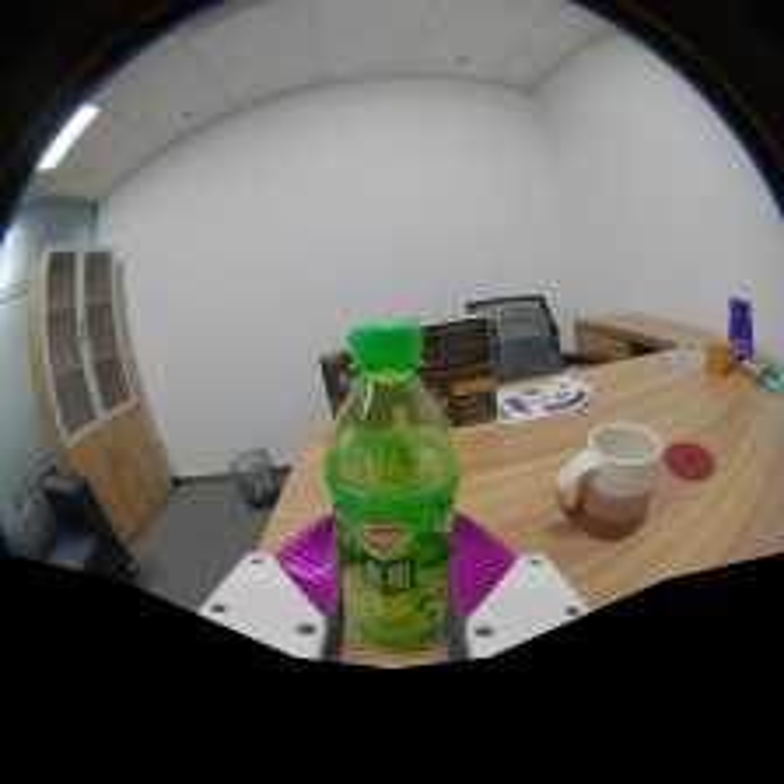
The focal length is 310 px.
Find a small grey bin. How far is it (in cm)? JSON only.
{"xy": [250, 474], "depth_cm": 152.7}
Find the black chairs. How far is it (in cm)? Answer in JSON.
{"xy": [530, 341], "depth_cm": 118.1}
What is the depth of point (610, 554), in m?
0.17
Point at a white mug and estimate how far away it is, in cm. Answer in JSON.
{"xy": [617, 477], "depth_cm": 18.4}
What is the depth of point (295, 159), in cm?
131.3
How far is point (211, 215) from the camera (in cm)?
136.6
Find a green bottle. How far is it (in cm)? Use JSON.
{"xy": [393, 491], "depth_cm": 9.0}
